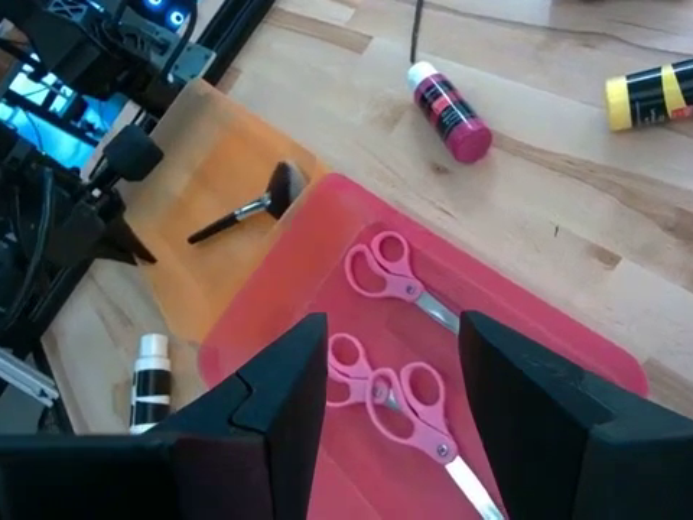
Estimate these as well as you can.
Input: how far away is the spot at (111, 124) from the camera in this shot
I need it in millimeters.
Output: Its depth is about 708 millimeters.
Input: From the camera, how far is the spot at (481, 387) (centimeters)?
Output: Close to 9.3 centimeters.
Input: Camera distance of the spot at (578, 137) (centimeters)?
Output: Roughly 32.9 centimeters.
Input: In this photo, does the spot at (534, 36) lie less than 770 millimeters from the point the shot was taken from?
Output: yes
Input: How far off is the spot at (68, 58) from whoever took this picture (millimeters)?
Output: Maybe 498 millimeters.
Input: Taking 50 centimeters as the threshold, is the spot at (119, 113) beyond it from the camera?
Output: yes
